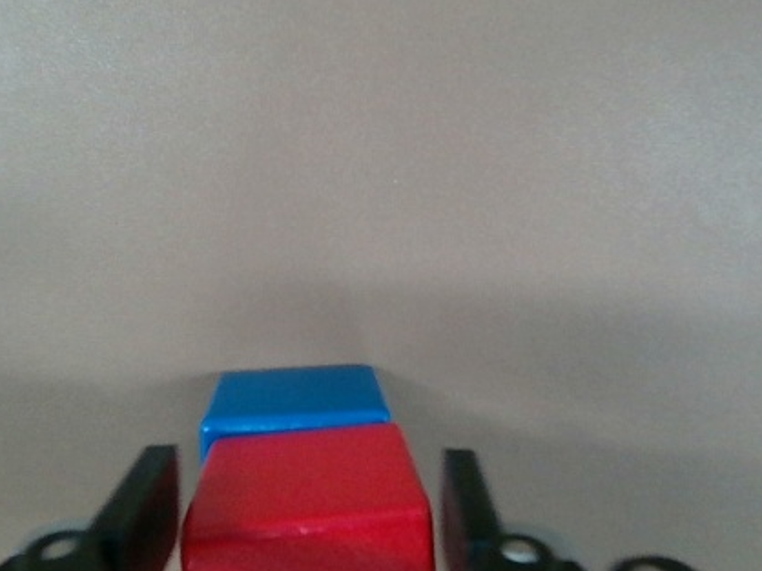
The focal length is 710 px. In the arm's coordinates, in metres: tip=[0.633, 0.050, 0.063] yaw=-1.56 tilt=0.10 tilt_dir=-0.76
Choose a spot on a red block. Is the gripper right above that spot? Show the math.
Red block: at (308, 564)
Where the gripper would land: (315, 486)
Error right in the picture ≈ -0.002 m
Error up in the picture ≈ -0.002 m
Picture right, in the arm's axes = (cos(yaw), sin(yaw)) = (cos(-1.56), sin(-1.56)) = (0.011, -1.000)
Picture up, in the arm's axes = (-sin(yaw), cos(yaw)) = (1.000, 0.011)
Move = error right * picture right + error up * picture up = -0.002 * (0.011, -1.000) + (-0.002) * (1.000, 0.011) = (-0.002, 0.002) m
Target = tip + move = (0.633, 0.050) + (-0.002, 0.002) = (0.631, 0.052) m
Length of the move = sqrt((-0.002)^2 + 0.002^2) = 0.003 m
Lined up (within 0.02 m)? 0.003 < 0.02, so yes
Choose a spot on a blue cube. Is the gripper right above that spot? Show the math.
Blue cube: at (292, 400)
Where the gripper would land: (315, 486)
Error right in the picture ≈ -0.006 m
Error up in the picture ≈ 0.012 m
Picture right, in the arm's axes = (cos(yaw), sin(yaw)) = (cos(-1.56), sin(-1.56)) = (0.011, -1.000)
Picture up, in the arm's axes = (-sin(yaw), cos(yaw)) = (1.000, 0.011)
Move = error right * picture right + error up * picture up = -0.006 * (0.011, -1.000) + 0.012 * (1.000, 0.011) = (0.012, 0.006) m
Target = tip + move = (0.633, 0.050) + (0.012, 0.006) = (0.645, 0.056) m
Length of the move = sqrt(0.012^2 + 0.006^2) = 0.013 m
Lined up (within 0.02 m)? 0.013 < 0.02, so yes
